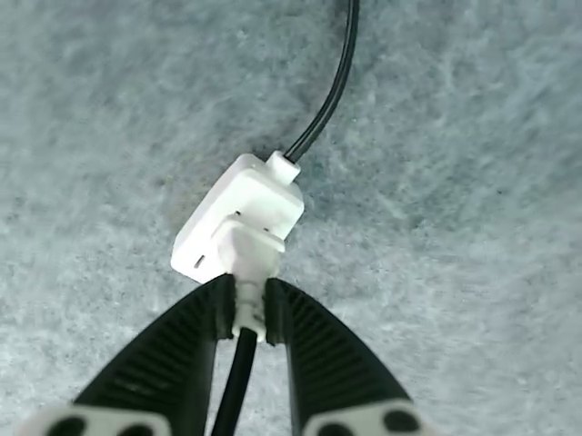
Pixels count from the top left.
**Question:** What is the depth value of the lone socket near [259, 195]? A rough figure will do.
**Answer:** 15 cm

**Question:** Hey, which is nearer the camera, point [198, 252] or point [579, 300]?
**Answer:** point [198, 252]

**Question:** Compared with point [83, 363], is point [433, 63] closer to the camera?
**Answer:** yes

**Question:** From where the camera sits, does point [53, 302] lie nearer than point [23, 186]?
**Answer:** no

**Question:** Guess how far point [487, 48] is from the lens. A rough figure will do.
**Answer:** 17 cm

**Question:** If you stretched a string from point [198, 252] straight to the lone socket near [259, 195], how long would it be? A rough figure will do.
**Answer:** 3 cm

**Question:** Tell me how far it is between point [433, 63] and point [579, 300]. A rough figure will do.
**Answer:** 16 cm

